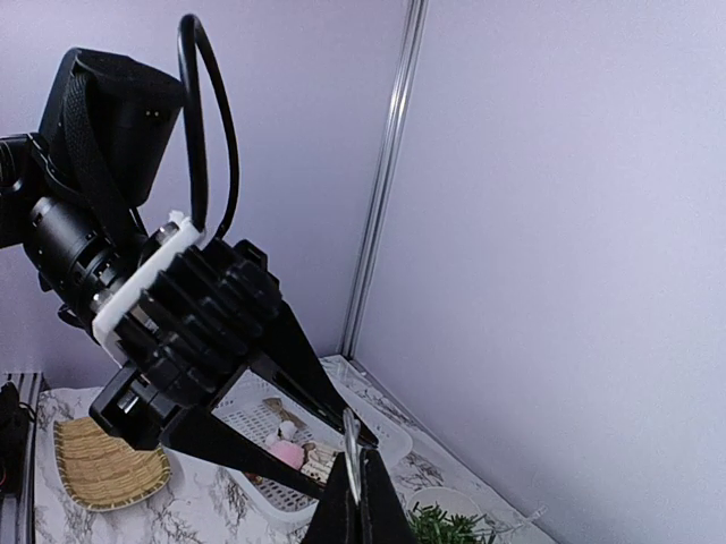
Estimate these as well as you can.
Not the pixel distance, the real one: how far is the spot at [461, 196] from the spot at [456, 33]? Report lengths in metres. 0.340
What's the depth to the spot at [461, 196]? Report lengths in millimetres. 693
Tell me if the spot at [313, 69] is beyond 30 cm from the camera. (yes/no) Yes
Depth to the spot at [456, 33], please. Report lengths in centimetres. 66.7
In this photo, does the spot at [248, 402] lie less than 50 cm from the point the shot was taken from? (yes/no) No
